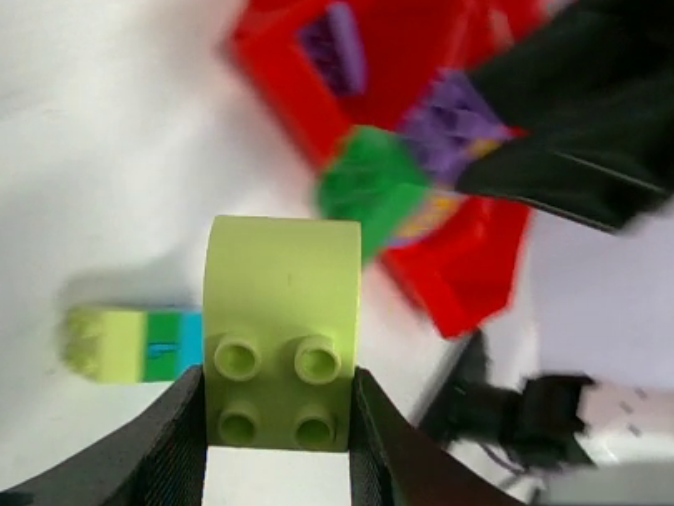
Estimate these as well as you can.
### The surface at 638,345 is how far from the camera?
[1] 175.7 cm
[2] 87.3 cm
2

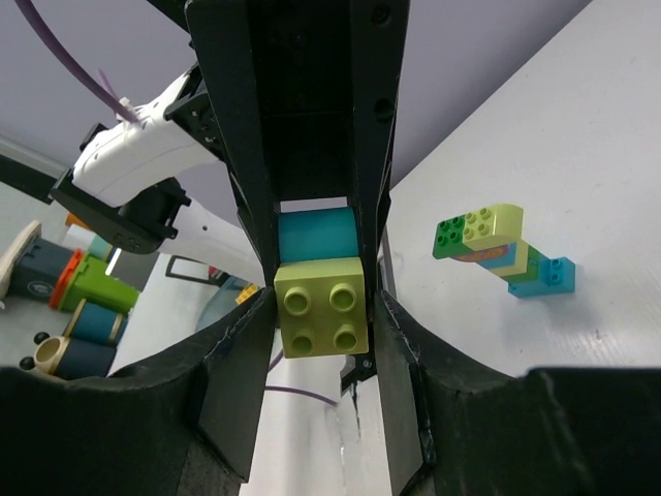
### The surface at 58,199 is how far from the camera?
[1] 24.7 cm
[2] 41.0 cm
2

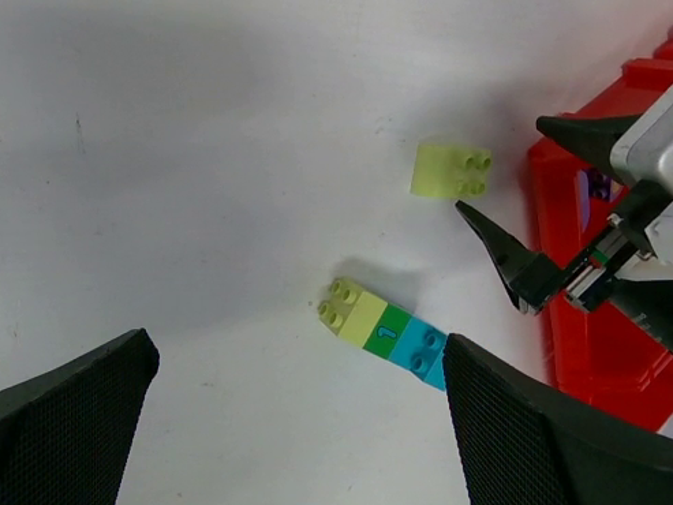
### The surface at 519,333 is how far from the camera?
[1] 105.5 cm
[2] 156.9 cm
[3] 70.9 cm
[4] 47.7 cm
4

